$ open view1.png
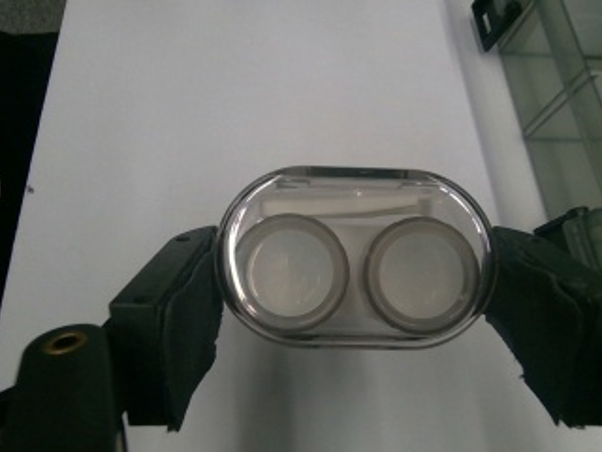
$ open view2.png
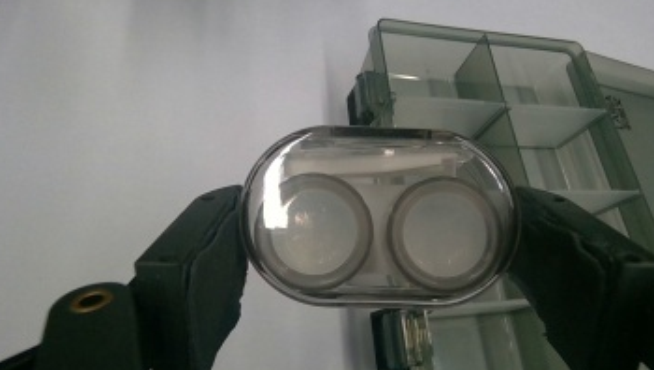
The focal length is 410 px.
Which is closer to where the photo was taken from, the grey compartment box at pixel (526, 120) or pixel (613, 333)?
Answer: pixel (613, 333)
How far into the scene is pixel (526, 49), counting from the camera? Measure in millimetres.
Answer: 231 mm
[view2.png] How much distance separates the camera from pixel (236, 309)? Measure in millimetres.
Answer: 88 mm
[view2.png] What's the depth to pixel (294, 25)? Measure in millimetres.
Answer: 251 mm
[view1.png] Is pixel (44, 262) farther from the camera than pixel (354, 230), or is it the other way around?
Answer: pixel (44, 262)
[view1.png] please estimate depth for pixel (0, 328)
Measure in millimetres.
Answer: 131 mm
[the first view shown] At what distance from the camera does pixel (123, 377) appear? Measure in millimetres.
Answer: 67 mm
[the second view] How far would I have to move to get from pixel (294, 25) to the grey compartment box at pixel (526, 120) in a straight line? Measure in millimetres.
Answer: 147 mm
